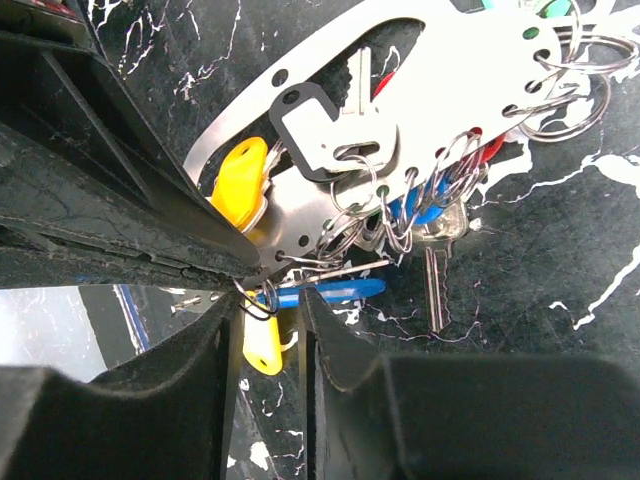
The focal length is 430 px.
The yellow tag at pixel <264, 345> is at a depth of 19 centimetres.
In this image, the depth of the spot at pixel <280, 27> is roughly 18 centimetres.
Between the spot at pixel <206, 57> and the spot at pixel <280, 221>, the more distant from the lens is the spot at pixel <206, 57>.
From the lens, the spot at pixel <506, 71> is about 12 centimetres away.
